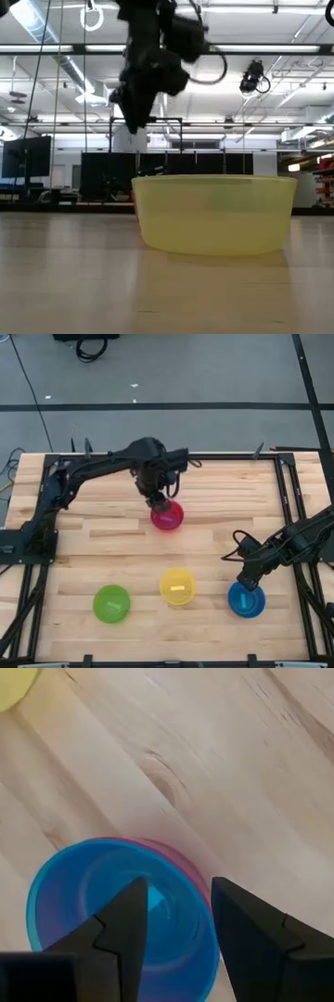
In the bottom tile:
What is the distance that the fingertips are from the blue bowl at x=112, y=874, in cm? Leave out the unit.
11.0
